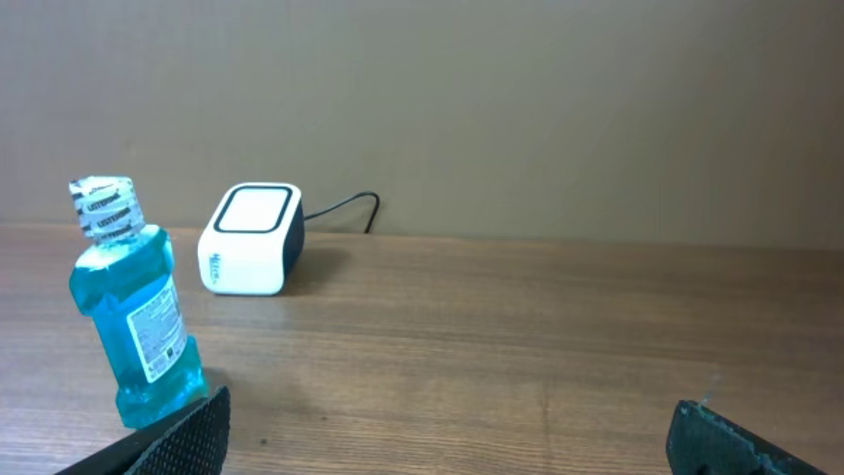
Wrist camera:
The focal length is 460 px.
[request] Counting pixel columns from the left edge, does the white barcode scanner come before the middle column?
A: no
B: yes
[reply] B: yes
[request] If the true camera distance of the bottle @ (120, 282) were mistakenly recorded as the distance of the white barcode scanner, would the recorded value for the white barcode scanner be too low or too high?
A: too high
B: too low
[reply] B: too low
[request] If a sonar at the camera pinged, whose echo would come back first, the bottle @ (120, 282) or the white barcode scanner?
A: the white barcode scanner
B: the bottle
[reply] B: the bottle
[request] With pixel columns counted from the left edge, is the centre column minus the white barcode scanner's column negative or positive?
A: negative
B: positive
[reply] B: positive
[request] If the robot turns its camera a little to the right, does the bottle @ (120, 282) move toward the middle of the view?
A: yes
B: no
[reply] B: no
